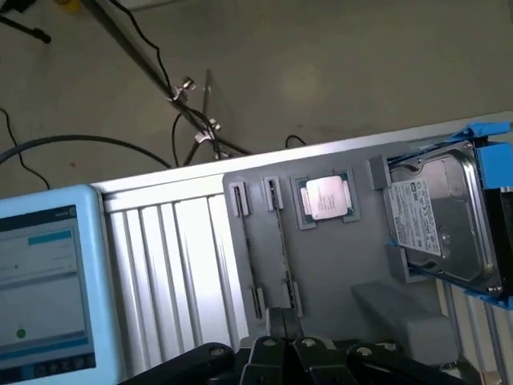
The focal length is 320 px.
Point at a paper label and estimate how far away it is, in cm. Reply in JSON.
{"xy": [415, 217], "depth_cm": 26.9}
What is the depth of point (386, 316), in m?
0.24
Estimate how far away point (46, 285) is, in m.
0.32
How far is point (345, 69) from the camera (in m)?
1.21
